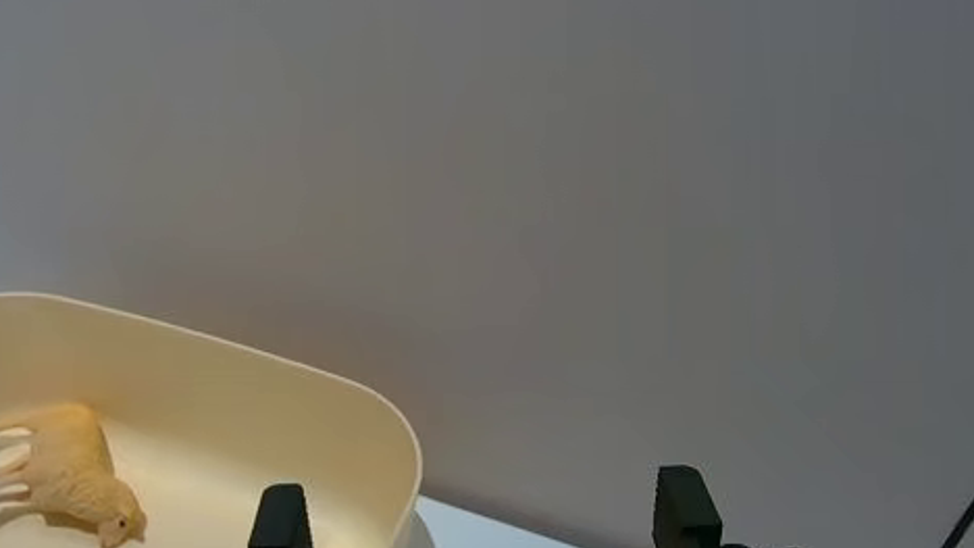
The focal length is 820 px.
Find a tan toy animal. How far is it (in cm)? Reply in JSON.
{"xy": [63, 474], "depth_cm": 35.5}
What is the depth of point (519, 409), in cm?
35.7
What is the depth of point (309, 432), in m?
0.36
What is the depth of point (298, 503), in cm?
16.8
